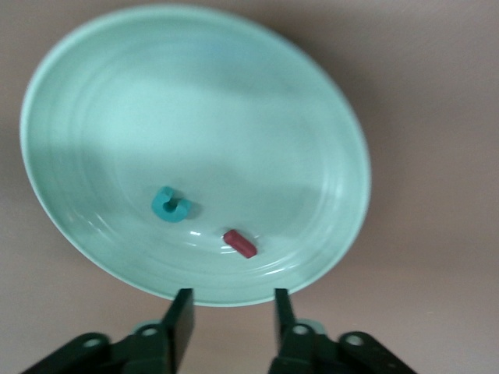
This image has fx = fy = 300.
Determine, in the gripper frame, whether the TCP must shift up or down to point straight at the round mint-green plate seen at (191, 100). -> Up.
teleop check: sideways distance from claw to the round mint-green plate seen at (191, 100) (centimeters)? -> Left by 2.3 cm.
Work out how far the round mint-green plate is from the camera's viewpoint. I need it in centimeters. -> About 16.6 cm.
